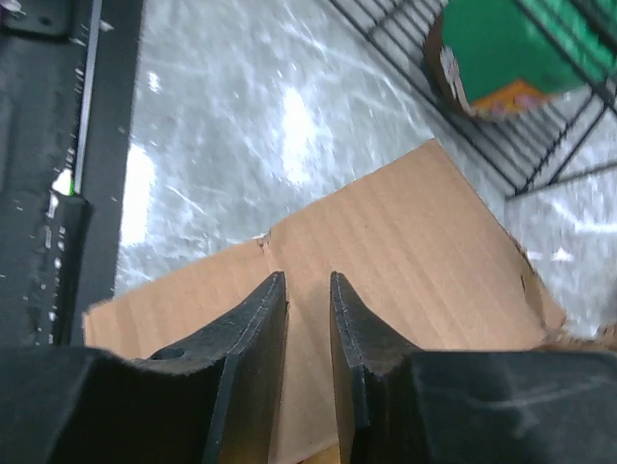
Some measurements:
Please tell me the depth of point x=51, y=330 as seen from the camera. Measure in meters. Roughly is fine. about 0.29 m
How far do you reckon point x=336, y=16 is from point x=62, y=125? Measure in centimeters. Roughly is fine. about 26 cm
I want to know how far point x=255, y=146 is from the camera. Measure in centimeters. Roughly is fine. about 34 cm
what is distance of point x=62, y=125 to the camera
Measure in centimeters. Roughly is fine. about 31 cm
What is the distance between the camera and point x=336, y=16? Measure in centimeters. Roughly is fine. about 38 cm
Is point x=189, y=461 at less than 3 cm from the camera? no
